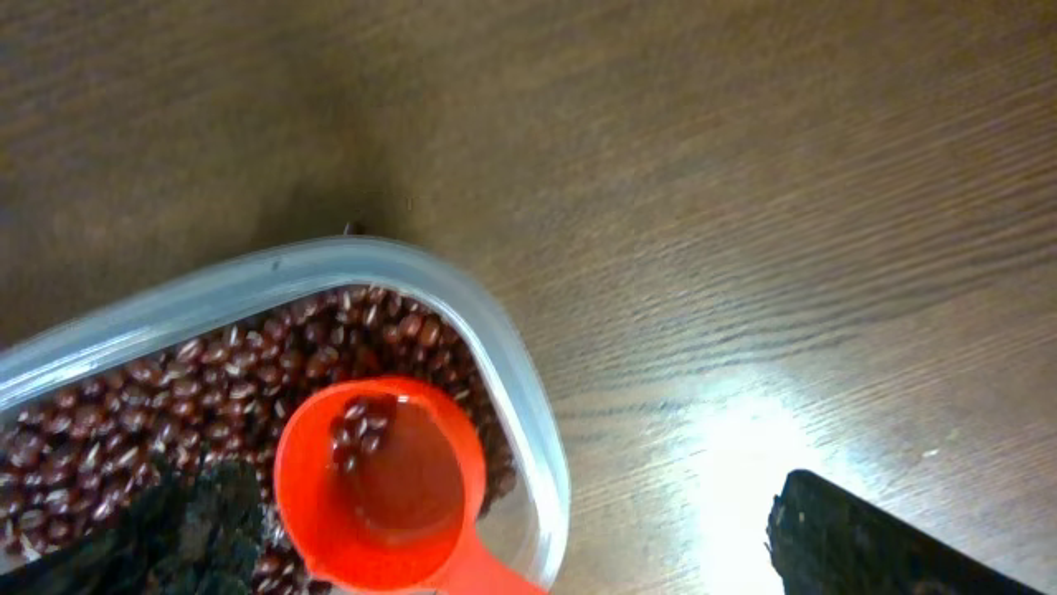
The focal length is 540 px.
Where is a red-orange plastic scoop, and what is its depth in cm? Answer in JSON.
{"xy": [380, 529], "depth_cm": 16.2}
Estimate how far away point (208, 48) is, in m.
0.177
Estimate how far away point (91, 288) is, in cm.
18.8
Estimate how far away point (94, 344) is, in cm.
12.5
